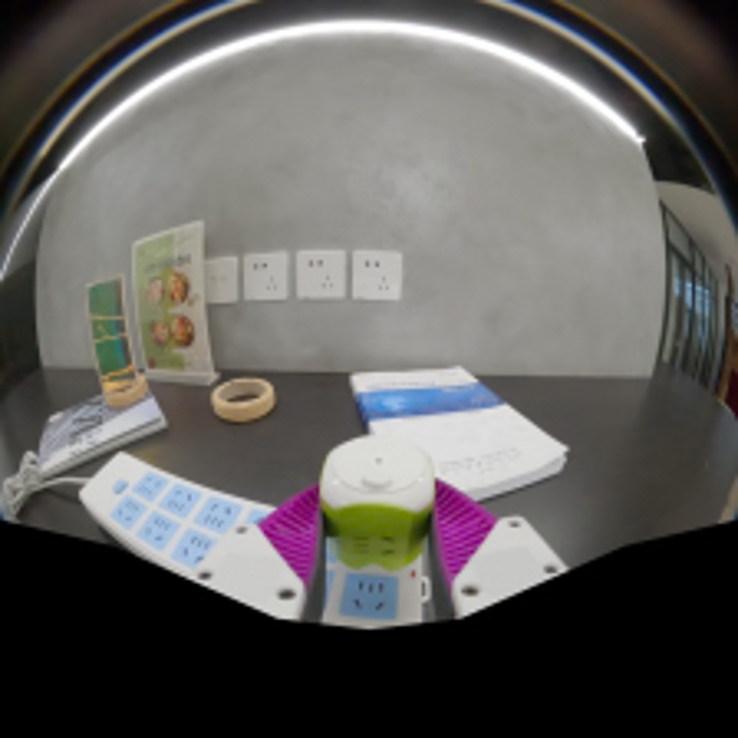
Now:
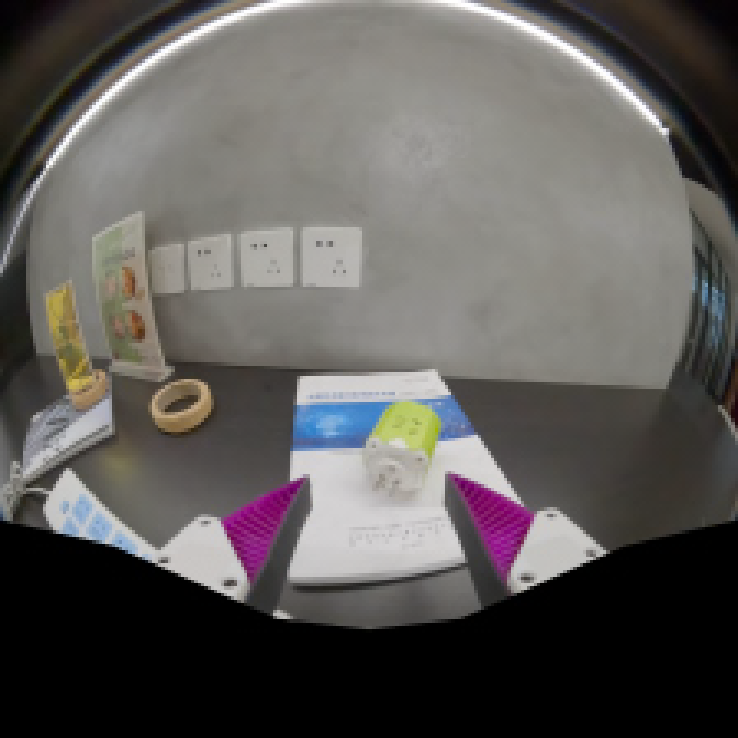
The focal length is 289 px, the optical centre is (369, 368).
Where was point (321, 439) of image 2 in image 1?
[390, 412]
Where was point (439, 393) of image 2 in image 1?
[469, 381]
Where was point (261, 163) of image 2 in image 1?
[316, 192]
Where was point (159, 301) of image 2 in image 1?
[210, 309]
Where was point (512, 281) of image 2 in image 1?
[515, 292]
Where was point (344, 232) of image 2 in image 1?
[387, 255]
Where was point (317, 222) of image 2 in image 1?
[365, 246]
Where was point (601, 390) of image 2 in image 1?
[593, 379]
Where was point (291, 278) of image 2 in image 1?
[343, 292]
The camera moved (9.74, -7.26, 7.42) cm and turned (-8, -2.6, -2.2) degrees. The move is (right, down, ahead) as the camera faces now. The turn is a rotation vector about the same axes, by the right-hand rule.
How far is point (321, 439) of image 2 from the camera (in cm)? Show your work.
Match in image 1: (390, 412)
Lens distortion: small
Corrected for the turn = (390, 412) rotated by (8, 2.6, 2.2) degrees = (402, 372)
Shift in x = 402 - 321 = 81 px
Pixels from centre = 402 - 369 = 33 px
Depth = (focal length * move right - pixels from centre * move ahead) / shift = (289 * 9.74 - 33 * 7.42) / 81 = (2814.86 - 244.86) / 81 = 2570 / 81 = 31.7 cm
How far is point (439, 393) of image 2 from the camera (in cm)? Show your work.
Match in image 1: (469, 381)
Lens distortion: small
Corrected for the turn = (469, 381) rotated by (8, 2.6, 2.2) degrees = (484, 345)
Shift in y = 345 - 393 = -48 px
Pixels from centre = 345 - 368 = -23 px
Depth = (focal length * move down - pixels from centre * move ahead) / shift = (289 * (-7.26) - (-23) * 7.42) / (-48) = (-2098.14 - (-170.66)) / (-48) = -1927.48 / (-48) = 40.2 cm
